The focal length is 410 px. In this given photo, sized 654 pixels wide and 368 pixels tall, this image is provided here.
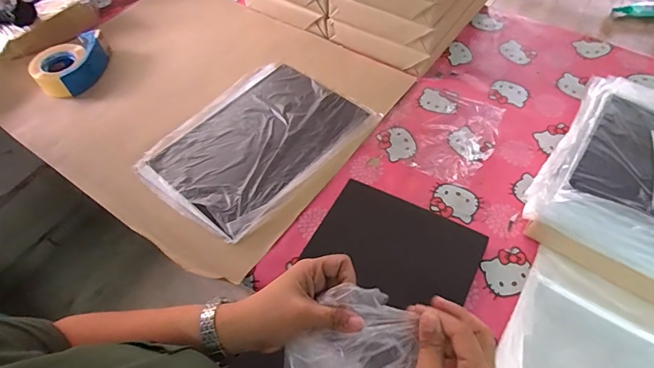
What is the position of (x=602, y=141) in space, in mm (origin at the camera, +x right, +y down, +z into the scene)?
(432, -66, 645)

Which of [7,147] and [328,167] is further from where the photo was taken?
[7,147]

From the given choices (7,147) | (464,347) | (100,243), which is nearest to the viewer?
(464,347)

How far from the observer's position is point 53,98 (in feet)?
2.889

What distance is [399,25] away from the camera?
33.62 inches

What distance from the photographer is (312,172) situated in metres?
0.757

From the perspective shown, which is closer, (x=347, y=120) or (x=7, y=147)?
(x=347, y=120)

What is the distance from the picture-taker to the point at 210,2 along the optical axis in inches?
42.22

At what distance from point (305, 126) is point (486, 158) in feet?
1.161

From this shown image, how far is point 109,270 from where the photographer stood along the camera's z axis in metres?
1.279

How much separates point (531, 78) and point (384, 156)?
0.394 m

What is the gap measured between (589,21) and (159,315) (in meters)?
1.796

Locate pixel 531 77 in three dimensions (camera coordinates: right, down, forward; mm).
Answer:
(447, -233, 897)

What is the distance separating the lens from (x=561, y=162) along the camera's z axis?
2.068ft

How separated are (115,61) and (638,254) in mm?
1073

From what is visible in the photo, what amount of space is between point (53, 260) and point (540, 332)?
1.416 meters

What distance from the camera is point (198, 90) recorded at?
0.915m

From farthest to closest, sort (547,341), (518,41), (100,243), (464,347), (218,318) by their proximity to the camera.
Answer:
1. (100,243)
2. (518,41)
3. (547,341)
4. (218,318)
5. (464,347)

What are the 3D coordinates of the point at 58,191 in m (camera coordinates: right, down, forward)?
(-0.840, 0.024, 1.284)

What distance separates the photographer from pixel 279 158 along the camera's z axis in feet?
2.550

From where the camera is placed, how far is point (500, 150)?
788 mm

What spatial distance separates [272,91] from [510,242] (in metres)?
0.558

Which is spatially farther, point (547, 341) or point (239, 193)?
point (239, 193)
